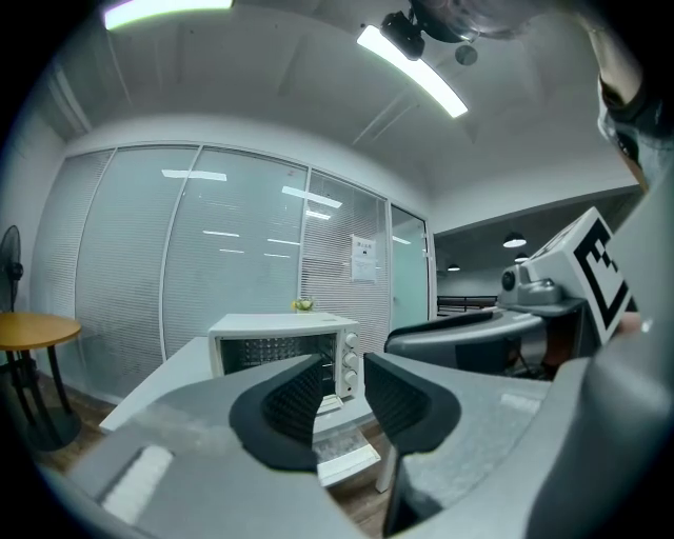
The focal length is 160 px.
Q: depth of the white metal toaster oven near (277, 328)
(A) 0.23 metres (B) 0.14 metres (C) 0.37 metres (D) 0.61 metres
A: C
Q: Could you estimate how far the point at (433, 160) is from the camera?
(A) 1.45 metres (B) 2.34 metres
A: B
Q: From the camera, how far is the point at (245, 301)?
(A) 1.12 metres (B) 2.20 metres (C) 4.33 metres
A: A
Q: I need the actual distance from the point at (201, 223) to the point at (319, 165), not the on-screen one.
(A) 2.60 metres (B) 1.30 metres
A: B
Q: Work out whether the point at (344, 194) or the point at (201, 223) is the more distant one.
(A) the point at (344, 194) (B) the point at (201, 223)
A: A
